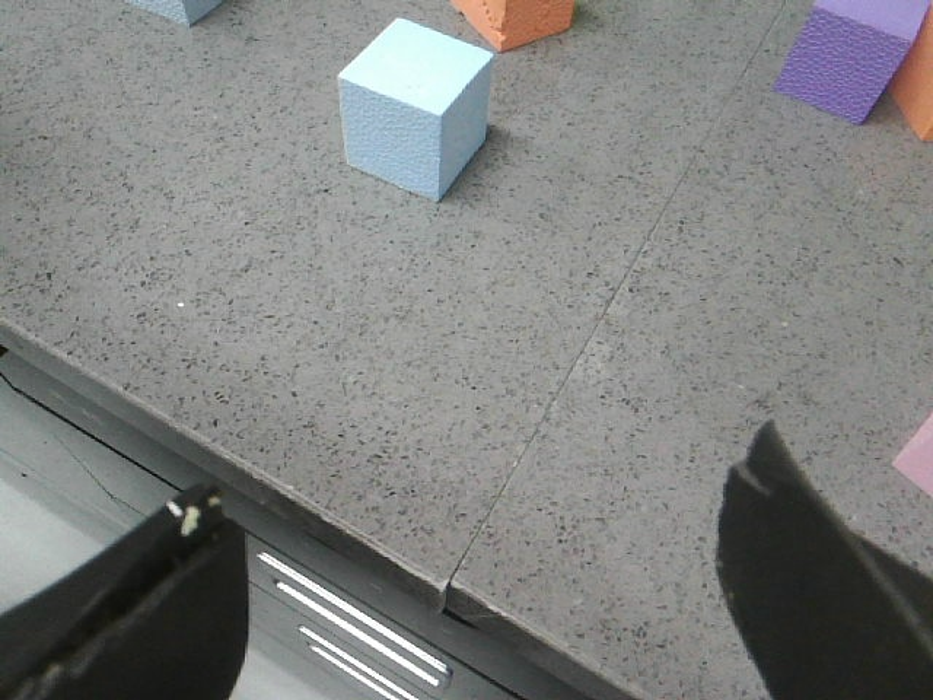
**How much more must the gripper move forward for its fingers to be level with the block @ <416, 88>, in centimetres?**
Approximately 28.0 centimetres

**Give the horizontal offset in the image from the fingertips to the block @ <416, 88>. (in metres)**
Left 0.028 metres

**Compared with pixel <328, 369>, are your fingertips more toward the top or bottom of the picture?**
Bottom

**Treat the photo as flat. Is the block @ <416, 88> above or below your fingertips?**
Above

